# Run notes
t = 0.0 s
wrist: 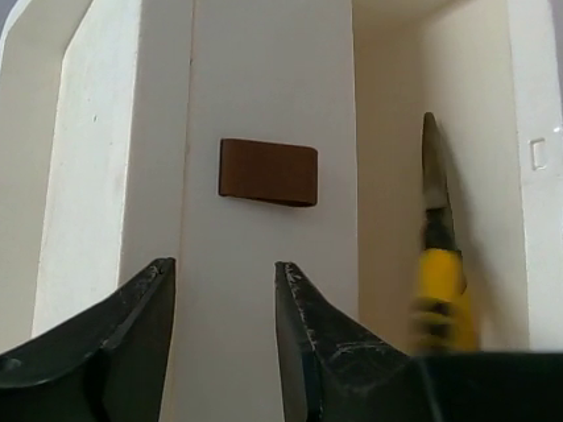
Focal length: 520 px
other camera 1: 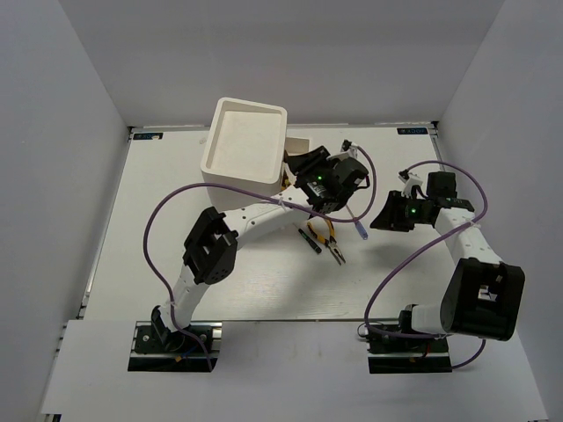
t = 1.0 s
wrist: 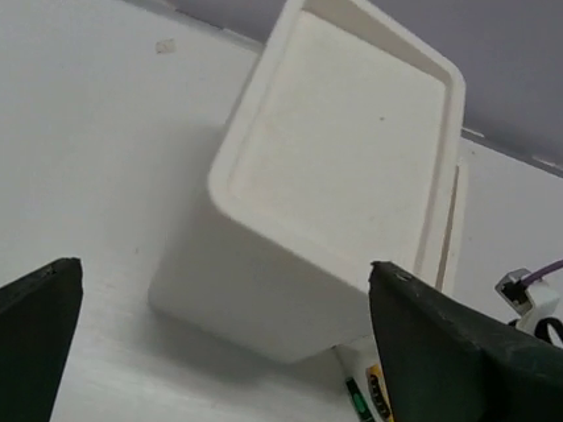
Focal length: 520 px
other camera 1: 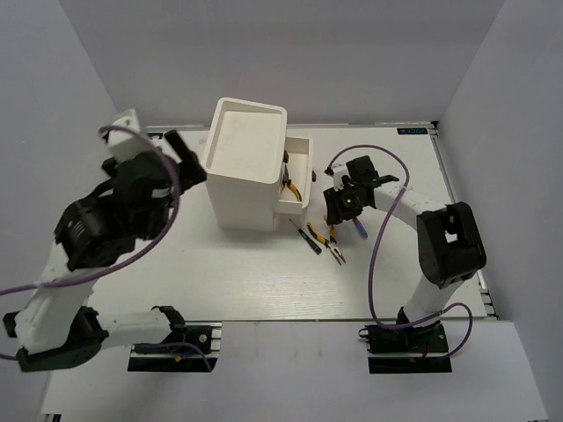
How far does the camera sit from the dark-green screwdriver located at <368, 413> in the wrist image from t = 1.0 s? 603 millimetres.
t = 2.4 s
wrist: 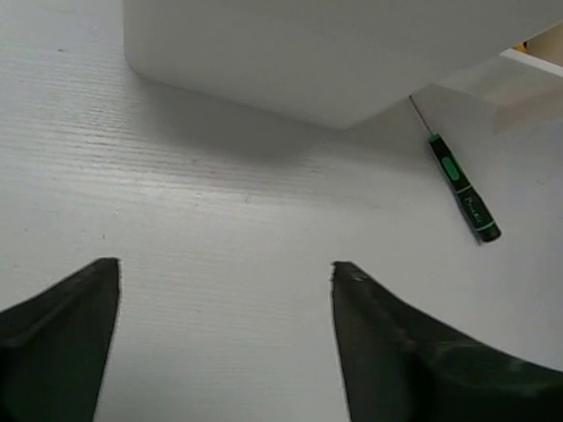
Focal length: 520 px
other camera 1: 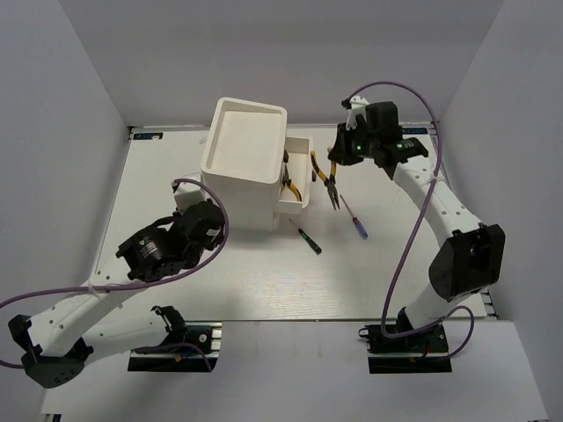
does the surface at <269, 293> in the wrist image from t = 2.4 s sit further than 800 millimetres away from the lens No.
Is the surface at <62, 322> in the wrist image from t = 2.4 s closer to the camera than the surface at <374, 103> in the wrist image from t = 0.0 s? Yes.
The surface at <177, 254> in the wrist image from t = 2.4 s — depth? 376 millimetres.
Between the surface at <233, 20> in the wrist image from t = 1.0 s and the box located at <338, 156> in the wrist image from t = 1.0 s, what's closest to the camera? The box located at <338, 156> in the wrist image from t = 1.0 s.
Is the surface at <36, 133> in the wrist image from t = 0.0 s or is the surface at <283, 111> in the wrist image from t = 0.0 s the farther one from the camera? The surface at <36, 133> in the wrist image from t = 0.0 s.
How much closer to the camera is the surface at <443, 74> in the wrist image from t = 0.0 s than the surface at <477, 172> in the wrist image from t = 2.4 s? 184 millimetres.
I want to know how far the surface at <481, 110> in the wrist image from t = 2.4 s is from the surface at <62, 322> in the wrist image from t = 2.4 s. 431 millimetres.
